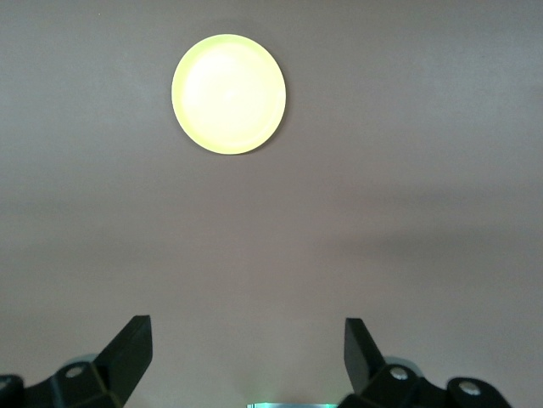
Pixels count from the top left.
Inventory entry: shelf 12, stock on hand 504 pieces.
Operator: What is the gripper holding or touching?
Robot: Nothing
Operator: Who's farther from the camera here, the surface at (277, 286) or the surface at (303, 43)?
Robot: The surface at (277, 286).
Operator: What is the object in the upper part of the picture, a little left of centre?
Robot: A round yellow plate
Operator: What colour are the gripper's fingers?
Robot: The gripper's fingers are black.
Operator: Depth reading at the surface at (300, 276)?
Robot: 0.618 metres.
Operator: Relative to the camera, is the surface at (165, 294) farther off than the yellow plate at (228, 93)? Reply YES or NO.
Robot: YES.
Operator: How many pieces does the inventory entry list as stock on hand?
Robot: The entry lists 504 pieces on hand.
Operator: Determine whether the surface at (70, 25) is positioned farther from the camera than the surface at (523, 365). Reply YES or NO.
Robot: NO.
